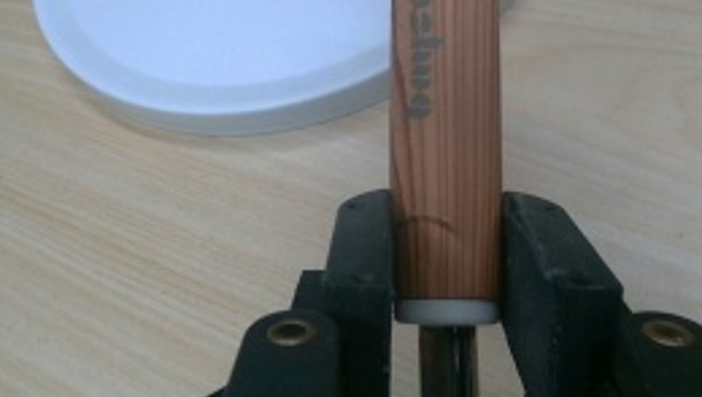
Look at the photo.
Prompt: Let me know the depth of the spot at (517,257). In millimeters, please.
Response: The spot at (517,257) lies at roughly 80mm from the camera.

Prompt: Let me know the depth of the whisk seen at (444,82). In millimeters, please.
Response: The whisk seen at (444,82) lies at roughly 86mm from the camera.

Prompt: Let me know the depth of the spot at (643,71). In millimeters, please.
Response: The spot at (643,71) lies at roughly 173mm from the camera.

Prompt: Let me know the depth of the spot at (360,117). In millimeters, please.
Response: The spot at (360,117) lies at roughly 191mm from the camera.

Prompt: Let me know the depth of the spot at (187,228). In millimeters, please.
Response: The spot at (187,228) lies at roughly 190mm from the camera.

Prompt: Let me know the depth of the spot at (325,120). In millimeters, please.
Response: The spot at (325,120) lies at roughly 193mm from the camera.

